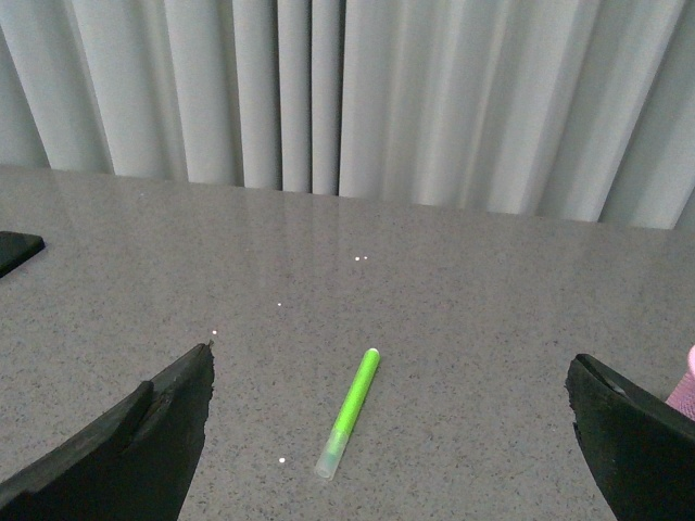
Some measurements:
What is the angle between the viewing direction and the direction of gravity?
about 58°
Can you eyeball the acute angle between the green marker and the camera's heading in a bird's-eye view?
about 19°
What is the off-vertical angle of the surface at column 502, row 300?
about 90°
